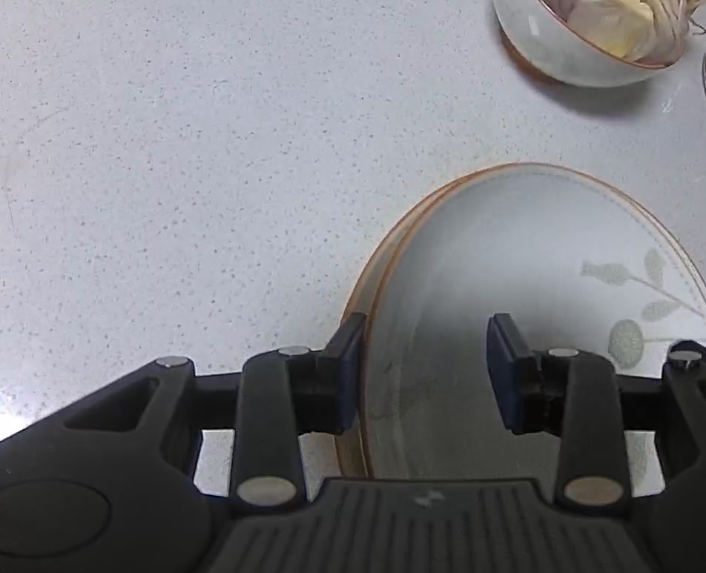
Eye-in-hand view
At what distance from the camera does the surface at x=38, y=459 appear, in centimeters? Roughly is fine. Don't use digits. Seven centimetres
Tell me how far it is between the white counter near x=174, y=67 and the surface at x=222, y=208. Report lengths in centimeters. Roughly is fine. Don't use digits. Seven centimetres
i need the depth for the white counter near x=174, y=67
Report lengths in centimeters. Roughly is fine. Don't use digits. Twenty-three centimetres
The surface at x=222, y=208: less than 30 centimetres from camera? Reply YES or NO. YES
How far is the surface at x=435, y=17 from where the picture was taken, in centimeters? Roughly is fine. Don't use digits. Twenty-eight centimetres
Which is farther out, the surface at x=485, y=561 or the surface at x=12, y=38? The surface at x=12, y=38
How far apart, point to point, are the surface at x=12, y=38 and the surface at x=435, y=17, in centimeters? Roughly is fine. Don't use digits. Twenty-three centimetres
